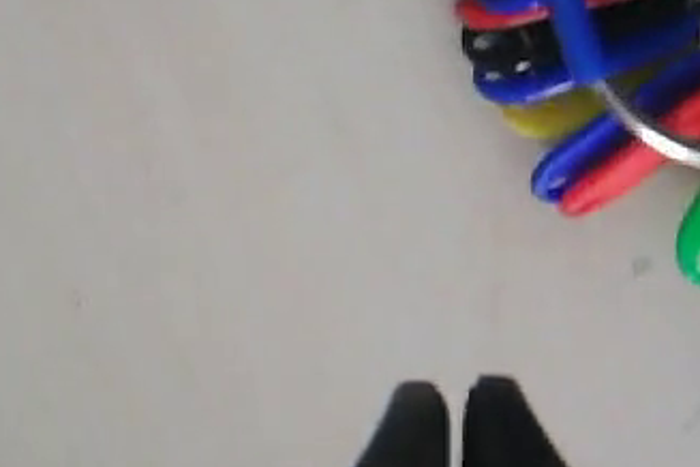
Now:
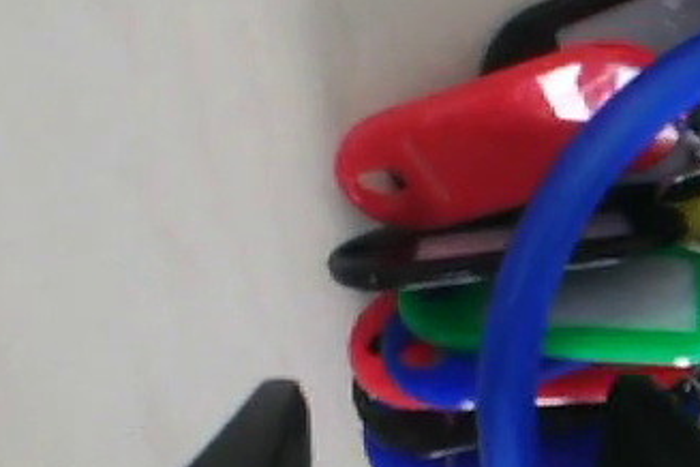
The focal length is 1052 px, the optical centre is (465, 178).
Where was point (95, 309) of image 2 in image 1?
[278, 26]
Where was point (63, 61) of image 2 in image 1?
out of view
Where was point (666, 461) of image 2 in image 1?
on the gripper
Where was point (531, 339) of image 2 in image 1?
out of view
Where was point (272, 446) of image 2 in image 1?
on the gripper
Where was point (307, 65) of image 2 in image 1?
out of view
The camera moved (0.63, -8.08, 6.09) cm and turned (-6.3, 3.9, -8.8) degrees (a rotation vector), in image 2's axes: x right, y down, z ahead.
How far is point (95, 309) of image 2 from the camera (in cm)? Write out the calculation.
Match in image 1: (278, 26)
Lens distortion: small
With the camera's turn undone = (278, 26) rotated by (6.3, -3.9, 8.8) degrees = (234, -131)
Shift in y = -131 - 309 = -440 px
Pixels from centre = -131 - 178 = -309 px
Depth = (focal length * move down - pixels from centre * move ahead) / shift = (1052 * (-8.08) - (-309) * 6.09) / (-440) = (-8500.16 - (-1881.81)) / (-440) = -6618.35 / (-440) = 15.0 cm
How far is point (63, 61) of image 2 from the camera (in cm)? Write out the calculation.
Match in image 1: out of view, so can't triangulate
Depth by eye ≈ 13.9 cm
